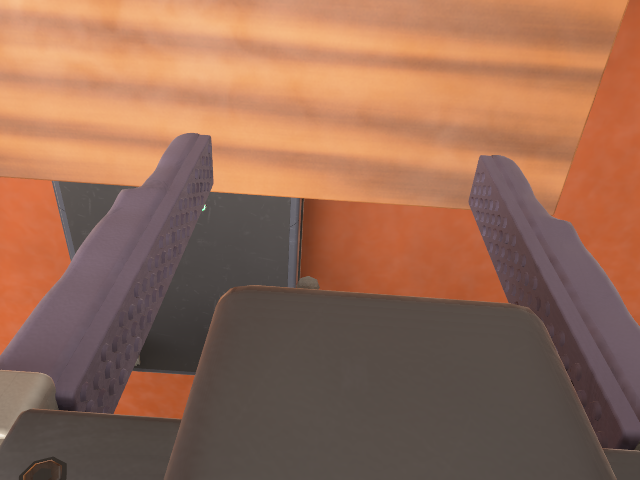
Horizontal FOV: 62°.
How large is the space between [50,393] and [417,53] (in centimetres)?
30.6

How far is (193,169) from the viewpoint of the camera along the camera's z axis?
143 mm

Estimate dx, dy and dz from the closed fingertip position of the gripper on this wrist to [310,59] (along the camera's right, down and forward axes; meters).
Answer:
(-0.013, -0.091, 0.169)

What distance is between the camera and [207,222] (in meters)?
1.067

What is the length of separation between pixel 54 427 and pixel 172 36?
0.313 metres

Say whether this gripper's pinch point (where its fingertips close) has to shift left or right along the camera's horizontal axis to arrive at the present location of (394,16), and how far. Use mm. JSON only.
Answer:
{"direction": "right", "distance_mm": 37}

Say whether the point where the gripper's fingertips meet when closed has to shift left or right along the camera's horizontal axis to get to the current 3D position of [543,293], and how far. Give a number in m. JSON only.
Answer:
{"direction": "right", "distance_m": 0.039}

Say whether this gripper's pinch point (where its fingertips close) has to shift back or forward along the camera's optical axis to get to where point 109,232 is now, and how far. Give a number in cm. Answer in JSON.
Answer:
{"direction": "back", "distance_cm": 5.4}

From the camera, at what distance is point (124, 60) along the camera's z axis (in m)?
0.340

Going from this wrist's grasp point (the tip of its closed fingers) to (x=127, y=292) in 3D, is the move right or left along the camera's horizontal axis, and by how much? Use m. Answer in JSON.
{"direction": "left", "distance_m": 0.043}

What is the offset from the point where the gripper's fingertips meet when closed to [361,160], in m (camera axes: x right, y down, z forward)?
(0.022, -0.033, 0.206)

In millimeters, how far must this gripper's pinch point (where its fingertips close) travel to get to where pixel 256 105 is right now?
204

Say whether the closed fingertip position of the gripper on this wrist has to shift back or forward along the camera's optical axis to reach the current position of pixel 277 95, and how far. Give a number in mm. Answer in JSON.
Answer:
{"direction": "forward", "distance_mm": 182}

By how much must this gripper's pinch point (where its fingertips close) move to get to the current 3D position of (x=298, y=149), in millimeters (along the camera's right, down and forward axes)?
(-22, -40, 203)

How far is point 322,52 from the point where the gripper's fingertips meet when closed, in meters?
0.192

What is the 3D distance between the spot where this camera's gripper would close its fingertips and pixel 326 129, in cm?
20.1

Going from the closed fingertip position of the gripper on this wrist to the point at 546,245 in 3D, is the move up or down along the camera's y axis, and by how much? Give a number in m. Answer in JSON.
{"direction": "down", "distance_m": 0.023}

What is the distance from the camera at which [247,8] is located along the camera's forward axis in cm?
32.1

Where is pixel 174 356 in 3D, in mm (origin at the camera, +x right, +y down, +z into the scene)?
(-346, 277, 1276)

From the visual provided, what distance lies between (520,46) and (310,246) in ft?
3.593
